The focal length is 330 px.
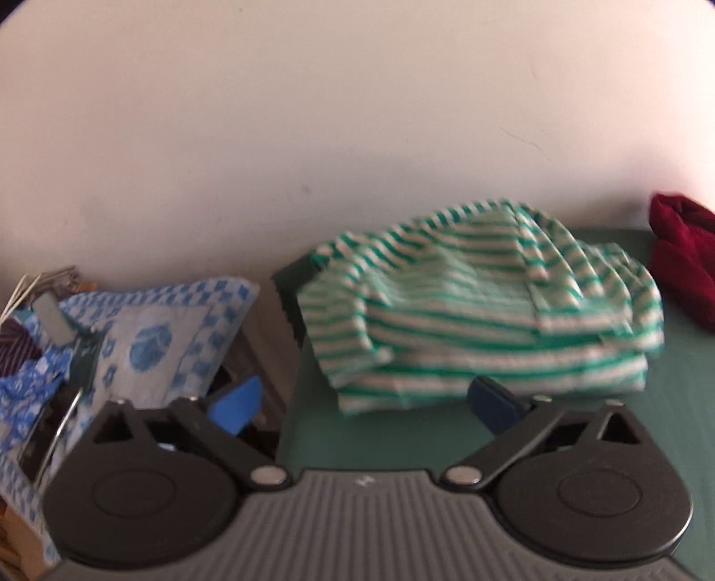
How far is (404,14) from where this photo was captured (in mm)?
271

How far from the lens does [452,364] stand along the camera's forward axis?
220mm

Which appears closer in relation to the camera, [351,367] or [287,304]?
[351,367]

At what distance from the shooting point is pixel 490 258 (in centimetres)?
25.0

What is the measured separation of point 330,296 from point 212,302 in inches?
9.10

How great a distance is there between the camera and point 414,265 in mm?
269

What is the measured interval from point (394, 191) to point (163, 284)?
0.441m

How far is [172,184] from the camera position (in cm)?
40.8

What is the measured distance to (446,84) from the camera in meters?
0.327

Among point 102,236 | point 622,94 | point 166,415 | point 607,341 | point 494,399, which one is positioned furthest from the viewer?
point 102,236

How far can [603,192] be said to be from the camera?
1.291 ft

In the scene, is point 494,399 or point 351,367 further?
point 351,367

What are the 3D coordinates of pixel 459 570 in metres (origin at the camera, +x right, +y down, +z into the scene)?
(0.014, 0.042, 0.036)

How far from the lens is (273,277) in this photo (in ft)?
1.698

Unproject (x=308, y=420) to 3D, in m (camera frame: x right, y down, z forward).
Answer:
(-0.051, 0.104, 0.258)

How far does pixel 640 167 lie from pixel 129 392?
762 mm

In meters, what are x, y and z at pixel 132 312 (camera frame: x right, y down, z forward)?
(-0.355, 0.026, 0.403)

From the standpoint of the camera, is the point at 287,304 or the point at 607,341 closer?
the point at 607,341

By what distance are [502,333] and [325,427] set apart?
0.155 m

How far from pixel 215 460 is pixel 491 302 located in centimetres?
19.7

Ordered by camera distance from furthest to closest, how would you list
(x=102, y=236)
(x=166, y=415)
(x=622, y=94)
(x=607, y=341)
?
(x=102, y=236), (x=622, y=94), (x=607, y=341), (x=166, y=415)

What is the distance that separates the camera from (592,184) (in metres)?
0.389

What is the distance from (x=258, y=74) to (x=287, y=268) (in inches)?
11.43
